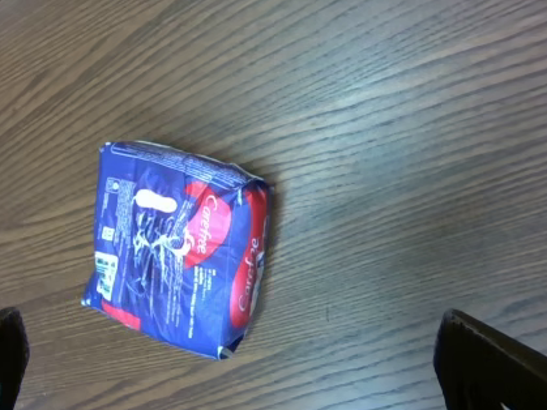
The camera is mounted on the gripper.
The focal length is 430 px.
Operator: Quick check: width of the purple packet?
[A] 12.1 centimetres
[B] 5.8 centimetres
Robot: [A]
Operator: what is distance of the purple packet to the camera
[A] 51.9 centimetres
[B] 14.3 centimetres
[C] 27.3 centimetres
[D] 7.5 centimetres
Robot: [C]
